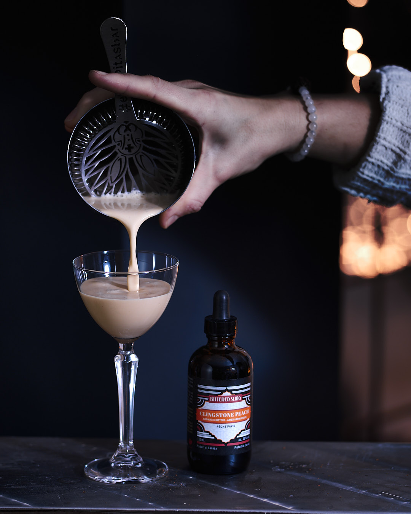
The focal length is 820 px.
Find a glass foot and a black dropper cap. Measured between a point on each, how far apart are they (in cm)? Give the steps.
Glass foot: at (124, 471), depth: about 62.0 cm
Black dropper cap: at (220, 317), depth: about 61.6 cm
Difference across the image: about 13.7 cm
Depth difference = 62.0 - 61.6 = 0.4 cm
Straight-line distance = sqrt(difference across the image^2 + depth difference^2) = sqrt(13.7^2 + 0.4^2) = 13.7 cm
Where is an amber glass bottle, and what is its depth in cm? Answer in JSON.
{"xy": [220, 396], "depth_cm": 60.8}
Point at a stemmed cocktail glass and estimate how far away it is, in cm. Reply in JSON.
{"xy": [126, 330], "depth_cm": 61.5}
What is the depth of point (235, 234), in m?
0.884
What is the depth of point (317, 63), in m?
0.884
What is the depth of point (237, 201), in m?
0.880
